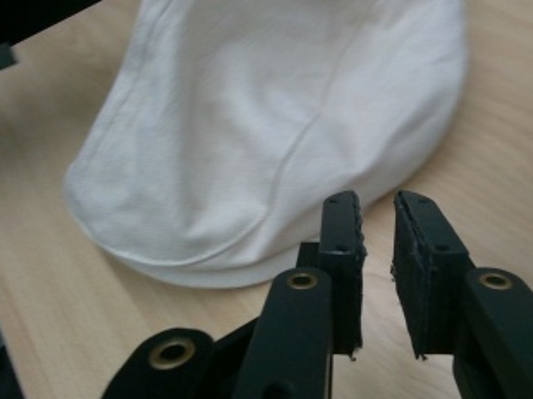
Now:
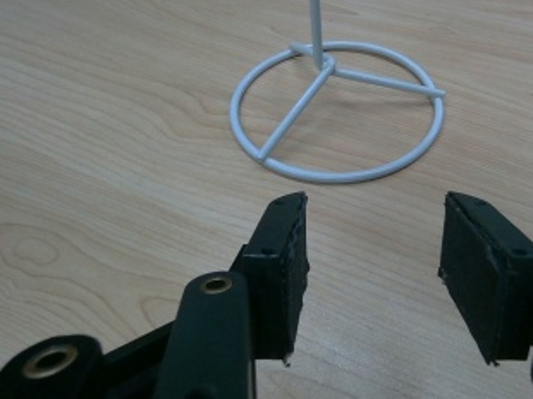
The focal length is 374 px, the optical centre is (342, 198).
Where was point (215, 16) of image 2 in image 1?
out of view
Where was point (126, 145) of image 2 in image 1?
[490, 190]
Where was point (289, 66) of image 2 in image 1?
out of view
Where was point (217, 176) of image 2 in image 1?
out of view
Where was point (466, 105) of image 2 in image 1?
out of view
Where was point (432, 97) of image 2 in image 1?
out of view
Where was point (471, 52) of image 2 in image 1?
out of view
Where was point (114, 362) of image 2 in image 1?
on the gripper
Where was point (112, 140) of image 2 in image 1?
[469, 179]
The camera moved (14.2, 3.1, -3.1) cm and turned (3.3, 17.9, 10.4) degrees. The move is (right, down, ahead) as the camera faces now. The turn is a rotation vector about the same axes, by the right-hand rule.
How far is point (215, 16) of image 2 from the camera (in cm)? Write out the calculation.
Match in image 1: out of view, so can't triangulate
Estimated depth ≈ 31.6 cm
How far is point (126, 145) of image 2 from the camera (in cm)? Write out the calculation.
Match in image 1: (490, 190)
Lens distortion: small
Without the rotation = (490, 190) rotated by (-3.3, -17.9, -10.4) degrees = (365, 197)
Disparity in x = 365 − 126 = 239 px
Pixels from centre = 365 − 342 = 23 px
Depth = (focal length × move right − pixels from centre × move ahead) / disparity = (374 × 14.2 − 23 × (-3.1)) / 239 = (5310.8 − (-71.3)) / 239 = 5382.1 / 239 = 22.5 cm
